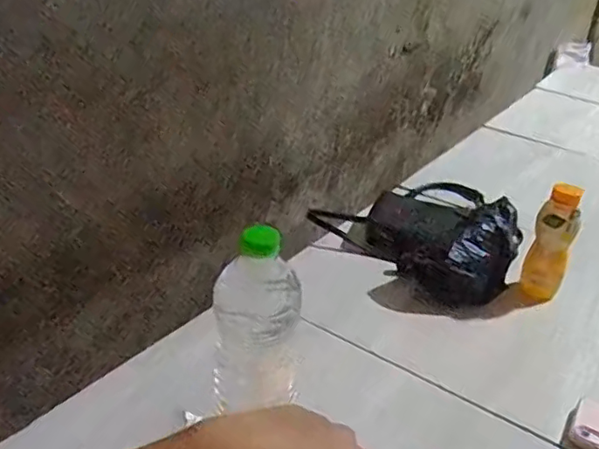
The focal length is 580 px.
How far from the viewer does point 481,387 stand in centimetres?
72.9

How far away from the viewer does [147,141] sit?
108.7 cm

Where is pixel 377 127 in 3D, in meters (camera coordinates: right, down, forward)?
(0.246, -0.304, 1.843)

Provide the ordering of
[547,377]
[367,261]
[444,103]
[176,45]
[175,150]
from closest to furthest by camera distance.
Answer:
[547,377] → [367,261] → [176,45] → [175,150] → [444,103]

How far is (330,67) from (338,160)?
0.297 meters

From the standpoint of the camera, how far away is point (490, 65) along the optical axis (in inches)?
102.40

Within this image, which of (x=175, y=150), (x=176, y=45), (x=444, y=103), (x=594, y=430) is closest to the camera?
(x=594, y=430)

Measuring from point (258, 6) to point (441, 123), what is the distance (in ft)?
4.356

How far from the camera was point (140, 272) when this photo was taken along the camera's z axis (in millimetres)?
1207

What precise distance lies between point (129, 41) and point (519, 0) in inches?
86.20

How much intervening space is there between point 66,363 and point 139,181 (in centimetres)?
36.3

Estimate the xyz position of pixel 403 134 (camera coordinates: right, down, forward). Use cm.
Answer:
(36.6, -31.4, 204.8)

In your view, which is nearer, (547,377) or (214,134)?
(547,377)

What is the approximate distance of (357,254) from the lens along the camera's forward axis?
3.175ft

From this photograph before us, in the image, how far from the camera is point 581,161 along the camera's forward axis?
1.399 meters

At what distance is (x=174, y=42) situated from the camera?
40.95 inches

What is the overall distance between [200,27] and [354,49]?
582 millimetres

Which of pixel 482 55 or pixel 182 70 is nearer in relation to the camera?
pixel 182 70

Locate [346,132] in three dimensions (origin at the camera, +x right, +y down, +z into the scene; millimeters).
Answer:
(134, -265, 1679)

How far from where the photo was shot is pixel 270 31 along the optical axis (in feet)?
4.087

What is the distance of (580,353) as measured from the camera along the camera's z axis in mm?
792

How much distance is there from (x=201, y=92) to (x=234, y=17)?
15.9 cm
